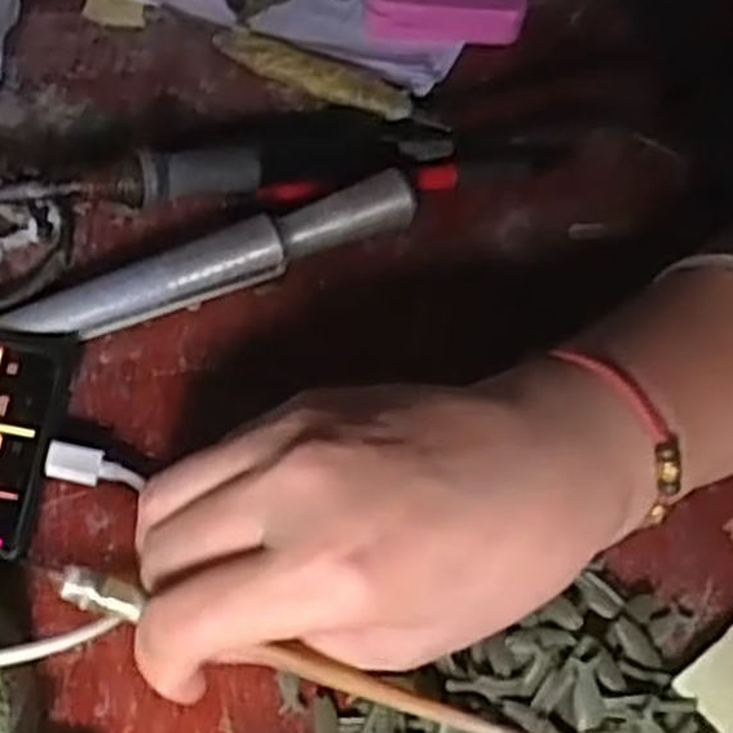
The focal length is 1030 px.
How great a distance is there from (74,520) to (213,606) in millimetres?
109

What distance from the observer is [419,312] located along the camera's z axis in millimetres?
418

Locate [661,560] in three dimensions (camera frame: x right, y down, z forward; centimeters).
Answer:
(9.4, 6.4, 35.6)

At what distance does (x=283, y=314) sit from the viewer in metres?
0.403

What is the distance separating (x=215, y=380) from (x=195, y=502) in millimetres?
110

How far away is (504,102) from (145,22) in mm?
172

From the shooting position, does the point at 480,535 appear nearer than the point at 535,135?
Yes

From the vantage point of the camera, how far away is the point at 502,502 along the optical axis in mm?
268

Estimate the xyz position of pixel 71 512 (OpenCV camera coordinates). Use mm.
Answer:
(-100, 50, 338)

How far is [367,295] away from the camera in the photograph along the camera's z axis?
1.354ft

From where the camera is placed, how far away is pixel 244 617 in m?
0.247

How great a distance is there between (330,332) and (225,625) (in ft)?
0.590

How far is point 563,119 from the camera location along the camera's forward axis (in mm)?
471

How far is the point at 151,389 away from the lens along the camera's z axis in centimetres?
37.0

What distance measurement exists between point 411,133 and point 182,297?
0.434 ft

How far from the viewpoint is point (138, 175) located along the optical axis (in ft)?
1.251

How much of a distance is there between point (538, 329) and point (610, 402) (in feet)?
0.409

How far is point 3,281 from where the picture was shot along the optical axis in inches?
15.24

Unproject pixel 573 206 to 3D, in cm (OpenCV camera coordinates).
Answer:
(8.3, -6.6, 44.7)
